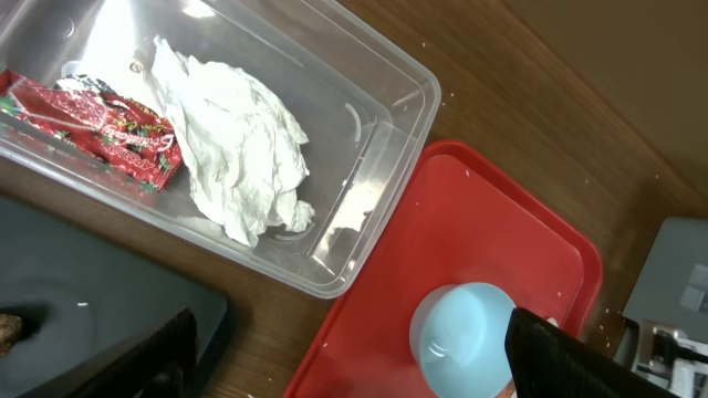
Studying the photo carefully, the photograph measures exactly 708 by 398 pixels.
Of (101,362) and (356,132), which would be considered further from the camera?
(356,132)

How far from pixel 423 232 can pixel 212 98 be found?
24.0cm

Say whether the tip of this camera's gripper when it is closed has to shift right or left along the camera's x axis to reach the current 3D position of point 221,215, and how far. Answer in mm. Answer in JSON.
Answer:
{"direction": "left", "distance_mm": 102}

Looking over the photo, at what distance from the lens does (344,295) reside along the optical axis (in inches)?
13.97

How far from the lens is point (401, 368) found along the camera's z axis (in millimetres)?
376

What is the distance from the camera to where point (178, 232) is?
8.53 inches

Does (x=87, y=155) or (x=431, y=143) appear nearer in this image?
(x=87, y=155)

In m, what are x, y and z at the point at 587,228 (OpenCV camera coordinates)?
(0.301, 0.036, 0.460)

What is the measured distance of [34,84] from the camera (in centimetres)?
26.8

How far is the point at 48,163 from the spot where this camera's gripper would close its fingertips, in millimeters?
215

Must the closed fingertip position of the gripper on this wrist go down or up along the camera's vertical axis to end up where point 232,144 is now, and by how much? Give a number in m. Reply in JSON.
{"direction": "up", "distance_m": 0.080}

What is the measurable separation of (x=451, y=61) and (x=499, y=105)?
0.08 metres

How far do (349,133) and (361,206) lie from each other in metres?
0.07

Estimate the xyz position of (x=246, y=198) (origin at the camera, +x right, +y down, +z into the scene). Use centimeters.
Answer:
(-8.4, -0.1, 27.9)

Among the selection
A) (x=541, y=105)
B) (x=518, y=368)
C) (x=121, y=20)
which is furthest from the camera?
(x=541, y=105)

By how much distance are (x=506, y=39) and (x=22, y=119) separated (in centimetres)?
46.7

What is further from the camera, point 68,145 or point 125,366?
point 68,145

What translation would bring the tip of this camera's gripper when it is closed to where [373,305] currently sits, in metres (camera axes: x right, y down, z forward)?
(0.020, 0.074, 0.271)

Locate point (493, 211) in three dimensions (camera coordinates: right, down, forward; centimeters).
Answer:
(16.0, 1.3, 41.0)

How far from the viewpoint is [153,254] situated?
30.5cm

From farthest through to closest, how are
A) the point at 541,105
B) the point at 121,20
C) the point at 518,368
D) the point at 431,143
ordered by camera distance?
the point at 541,105 > the point at 431,143 > the point at 121,20 > the point at 518,368

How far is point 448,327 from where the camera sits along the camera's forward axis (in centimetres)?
37.9

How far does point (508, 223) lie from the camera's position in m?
0.42

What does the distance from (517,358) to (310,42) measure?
1.010ft

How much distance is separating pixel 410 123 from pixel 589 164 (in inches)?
12.16

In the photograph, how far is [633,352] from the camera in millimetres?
457

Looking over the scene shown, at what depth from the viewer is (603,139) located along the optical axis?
46.7 centimetres
